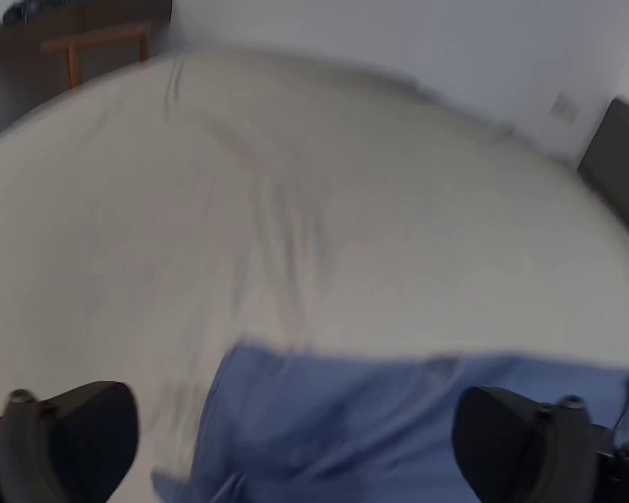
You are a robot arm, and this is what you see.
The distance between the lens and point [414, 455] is 7 in.
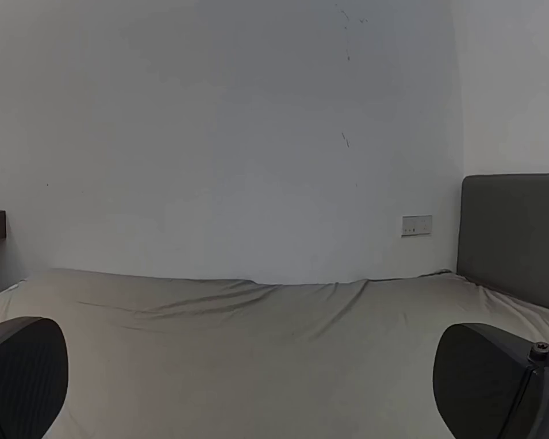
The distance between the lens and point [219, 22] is 50 in.
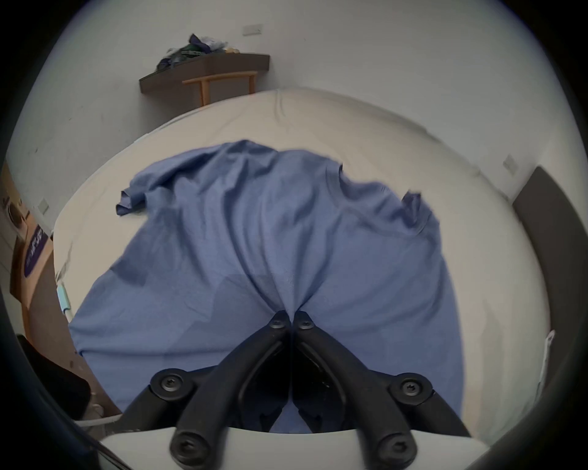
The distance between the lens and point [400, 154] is 15 in.
